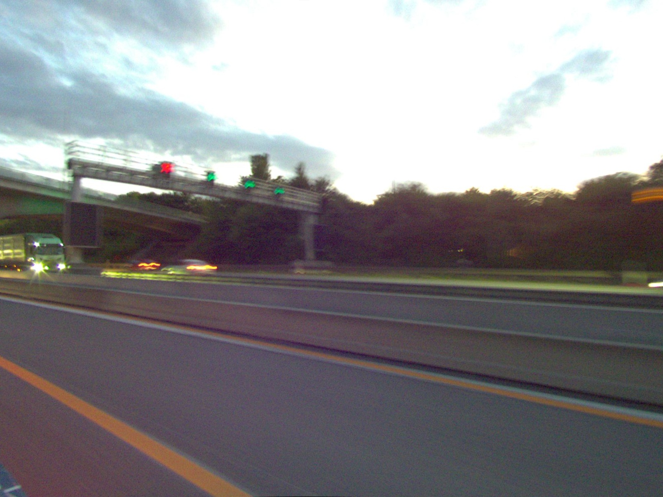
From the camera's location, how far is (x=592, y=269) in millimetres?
26124

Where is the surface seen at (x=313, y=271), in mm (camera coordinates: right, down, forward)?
(-1675, 1968, 36537)

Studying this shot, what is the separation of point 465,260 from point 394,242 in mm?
6694

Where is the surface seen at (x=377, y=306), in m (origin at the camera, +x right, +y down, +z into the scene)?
(0.74, 0.91, 6.74)

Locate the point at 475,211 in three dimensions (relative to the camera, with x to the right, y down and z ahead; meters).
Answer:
(11.46, -2.90, 33.79)

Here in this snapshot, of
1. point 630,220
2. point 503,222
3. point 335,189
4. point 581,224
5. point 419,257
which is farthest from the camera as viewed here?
point 335,189

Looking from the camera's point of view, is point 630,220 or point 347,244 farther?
point 347,244

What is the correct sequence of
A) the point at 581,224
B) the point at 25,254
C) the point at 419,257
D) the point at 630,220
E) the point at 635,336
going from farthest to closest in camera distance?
the point at 25,254, the point at 419,257, the point at 581,224, the point at 630,220, the point at 635,336

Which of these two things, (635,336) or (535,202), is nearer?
(635,336)

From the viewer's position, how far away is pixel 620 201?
92.6 ft

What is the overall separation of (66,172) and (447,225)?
27870 millimetres

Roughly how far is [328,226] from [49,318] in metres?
33.7

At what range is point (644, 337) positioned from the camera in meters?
4.80

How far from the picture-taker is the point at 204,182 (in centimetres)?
2964

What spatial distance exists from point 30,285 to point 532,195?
33130 millimetres

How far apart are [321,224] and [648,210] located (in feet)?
85.4

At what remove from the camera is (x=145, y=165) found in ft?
88.3

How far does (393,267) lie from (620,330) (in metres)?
31.0

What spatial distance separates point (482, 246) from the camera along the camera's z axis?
104 ft

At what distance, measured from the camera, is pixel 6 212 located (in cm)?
3260

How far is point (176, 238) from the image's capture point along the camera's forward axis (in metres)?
67.2

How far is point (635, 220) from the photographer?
26.4 metres

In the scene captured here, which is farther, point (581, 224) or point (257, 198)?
point (257, 198)
